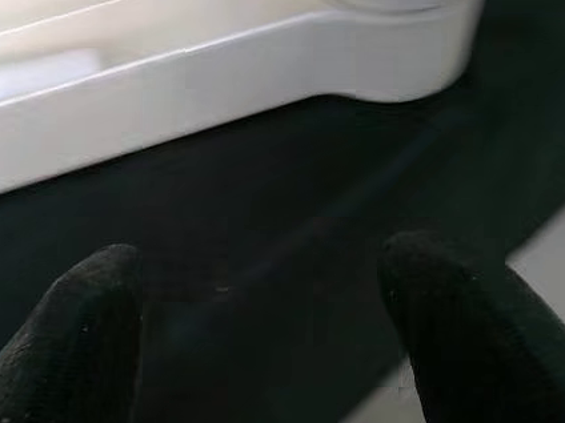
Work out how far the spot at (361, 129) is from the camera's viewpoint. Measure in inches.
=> It's roughly 7.8 in from the lens.
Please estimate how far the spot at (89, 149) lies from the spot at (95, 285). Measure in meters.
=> About 0.103 m apart.
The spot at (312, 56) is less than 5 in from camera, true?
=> No.
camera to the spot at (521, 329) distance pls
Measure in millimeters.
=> The depth is 70 mm.
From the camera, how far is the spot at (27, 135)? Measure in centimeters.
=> That's 15.8 cm.
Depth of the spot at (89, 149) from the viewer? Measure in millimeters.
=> Looks like 171 mm.
